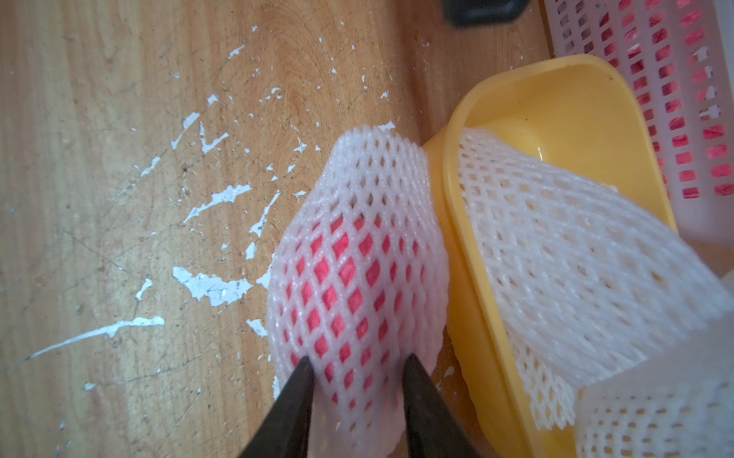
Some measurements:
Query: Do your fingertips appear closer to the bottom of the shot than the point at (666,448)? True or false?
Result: False.
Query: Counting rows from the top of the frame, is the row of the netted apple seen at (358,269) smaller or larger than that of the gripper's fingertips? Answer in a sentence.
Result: The row number is smaller for the netted apple seen at (358,269).
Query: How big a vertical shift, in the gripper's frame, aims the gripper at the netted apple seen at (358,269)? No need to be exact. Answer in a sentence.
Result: Looking through the wrist camera, the vertical separation between the gripper's forward line and the netted apple seen at (358,269) is 0.04 metres up.
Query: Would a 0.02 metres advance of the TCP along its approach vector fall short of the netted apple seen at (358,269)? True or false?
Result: false
